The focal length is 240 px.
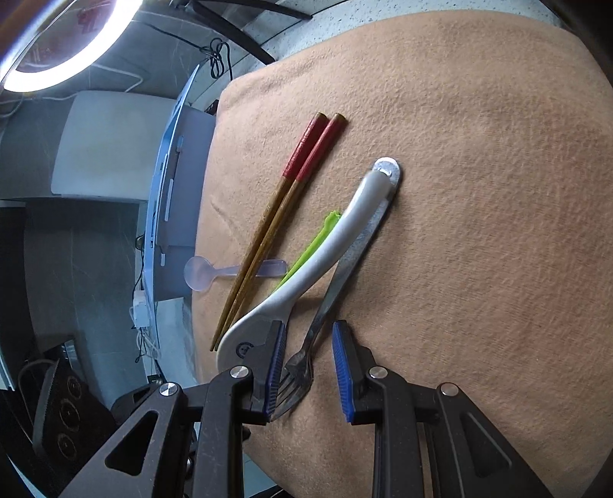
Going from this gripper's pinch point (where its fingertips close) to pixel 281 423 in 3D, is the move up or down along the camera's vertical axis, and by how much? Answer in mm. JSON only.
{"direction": "down", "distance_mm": 85}

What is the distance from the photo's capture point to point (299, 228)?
14.1 centimetres

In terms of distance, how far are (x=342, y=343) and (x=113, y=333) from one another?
983mm

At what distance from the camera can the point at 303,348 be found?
13.7 centimetres

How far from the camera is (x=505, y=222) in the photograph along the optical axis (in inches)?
2.54

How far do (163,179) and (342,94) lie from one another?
0.211 m

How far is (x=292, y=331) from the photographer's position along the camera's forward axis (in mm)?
146

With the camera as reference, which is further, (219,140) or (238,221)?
(219,140)

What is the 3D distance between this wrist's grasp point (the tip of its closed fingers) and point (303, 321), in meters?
0.011

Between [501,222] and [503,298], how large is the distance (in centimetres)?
2.9

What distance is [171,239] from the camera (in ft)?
0.805

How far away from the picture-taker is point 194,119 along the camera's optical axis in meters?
0.225

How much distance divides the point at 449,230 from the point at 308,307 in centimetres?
8.7

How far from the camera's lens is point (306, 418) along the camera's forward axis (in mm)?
136

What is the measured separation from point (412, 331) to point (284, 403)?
106 millimetres

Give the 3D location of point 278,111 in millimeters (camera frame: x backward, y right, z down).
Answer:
(-155, -23, -120)

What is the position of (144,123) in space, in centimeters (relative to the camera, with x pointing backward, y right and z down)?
(-40.5, -40.9, -35.6)

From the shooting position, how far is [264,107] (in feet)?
0.552

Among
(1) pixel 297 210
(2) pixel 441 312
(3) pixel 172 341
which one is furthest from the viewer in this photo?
(3) pixel 172 341

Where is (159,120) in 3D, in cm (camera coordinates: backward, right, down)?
(-42.8, -37.6, -37.0)

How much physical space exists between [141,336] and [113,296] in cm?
23.9

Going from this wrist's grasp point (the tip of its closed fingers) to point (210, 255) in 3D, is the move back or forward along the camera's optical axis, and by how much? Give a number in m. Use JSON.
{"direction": "forward", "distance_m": 0.095}

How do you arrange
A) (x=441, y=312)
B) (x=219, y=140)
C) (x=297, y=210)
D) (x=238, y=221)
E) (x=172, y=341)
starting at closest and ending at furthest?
1. (x=441, y=312)
2. (x=297, y=210)
3. (x=238, y=221)
4. (x=219, y=140)
5. (x=172, y=341)

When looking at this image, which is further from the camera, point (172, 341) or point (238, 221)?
point (172, 341)

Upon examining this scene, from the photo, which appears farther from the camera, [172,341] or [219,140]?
[172,341]

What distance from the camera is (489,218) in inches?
2.72

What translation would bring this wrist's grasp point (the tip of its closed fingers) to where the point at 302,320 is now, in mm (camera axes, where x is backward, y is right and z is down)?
(-10, -4, -4)
